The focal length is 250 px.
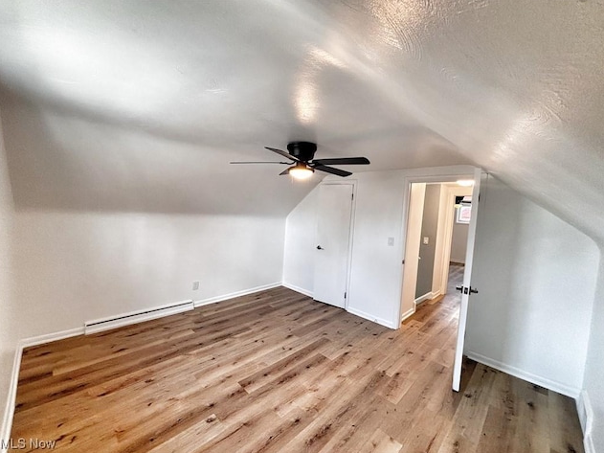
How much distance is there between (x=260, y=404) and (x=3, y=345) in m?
1.83

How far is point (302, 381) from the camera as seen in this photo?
2319mm

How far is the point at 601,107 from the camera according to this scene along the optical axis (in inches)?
18.0

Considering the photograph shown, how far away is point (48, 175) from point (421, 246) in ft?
15.7

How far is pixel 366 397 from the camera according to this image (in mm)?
2156

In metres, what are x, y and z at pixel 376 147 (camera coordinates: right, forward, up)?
(0.71, 2.38, 0.74)

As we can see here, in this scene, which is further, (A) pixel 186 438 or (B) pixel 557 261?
(B) pixel 557 261

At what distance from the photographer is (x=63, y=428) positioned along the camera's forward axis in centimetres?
171

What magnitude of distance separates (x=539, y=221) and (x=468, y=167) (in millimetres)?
841

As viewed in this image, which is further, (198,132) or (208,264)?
(208,264)

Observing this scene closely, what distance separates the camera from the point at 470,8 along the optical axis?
15.0 inches

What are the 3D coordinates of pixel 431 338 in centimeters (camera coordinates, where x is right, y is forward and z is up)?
(165, 320, -143)

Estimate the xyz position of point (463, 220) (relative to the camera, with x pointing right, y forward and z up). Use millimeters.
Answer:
(5093, 7915, 178)

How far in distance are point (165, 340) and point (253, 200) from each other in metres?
2.20

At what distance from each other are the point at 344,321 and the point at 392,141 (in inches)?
100

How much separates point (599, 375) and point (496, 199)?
5.34 feet

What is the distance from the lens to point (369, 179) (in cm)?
365

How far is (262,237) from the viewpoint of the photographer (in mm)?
4673

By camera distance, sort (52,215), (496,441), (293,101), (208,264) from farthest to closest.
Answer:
(208,264) > (52,215) > (496,441) > (293,101)

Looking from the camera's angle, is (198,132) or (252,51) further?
(198,132)

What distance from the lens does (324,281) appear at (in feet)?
13.8

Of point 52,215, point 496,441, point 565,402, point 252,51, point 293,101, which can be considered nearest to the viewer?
point 252,51

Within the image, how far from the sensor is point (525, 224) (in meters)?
2.53
